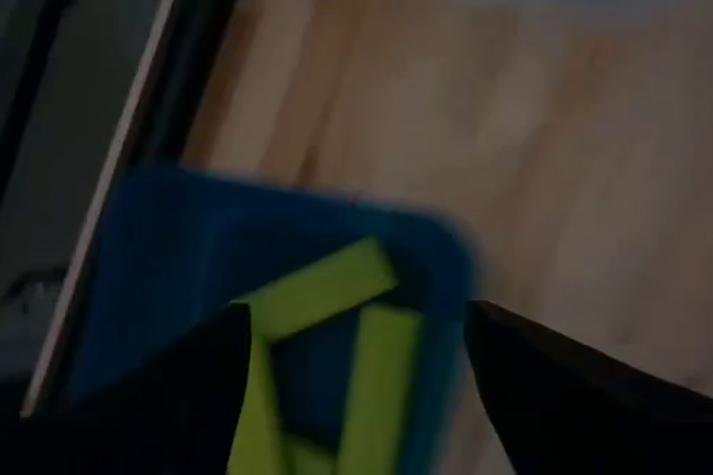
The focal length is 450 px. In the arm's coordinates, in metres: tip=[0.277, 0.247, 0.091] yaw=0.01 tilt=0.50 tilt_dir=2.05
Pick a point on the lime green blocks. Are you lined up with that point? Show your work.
Lime green blocks: at (321, 287)
Where the gripper would land: (386, 310)
Gap right in the picture ≈ -0.027 m
Gap up in the picture ≈ 0.008 m
Picture right, in the arm's axes = (cos(yaw), sin(yaw)) = (cos(0.01), sin(0.01)) = (1.000, 0.010)
Picture up, in the arm's axes = (-sin(yaw), cos(yaw)) = (-0.010, 1.000)
Move = gap right · picture right + gap up · picture up = -0.027 · (1.000, 0.010) + 0.008 · (-0.010, 1.000) = (-0.027, 0.008) m
Goal = tip + move = (0.277, 0.247) + (-0.027, 0.008) = (0.250, 0.255) m
Length of the move = √((-0.027)² + 0.008²) = 0.028 m
Lined up (within 0.02 m)? 0.028 ≥ 0.02, so no
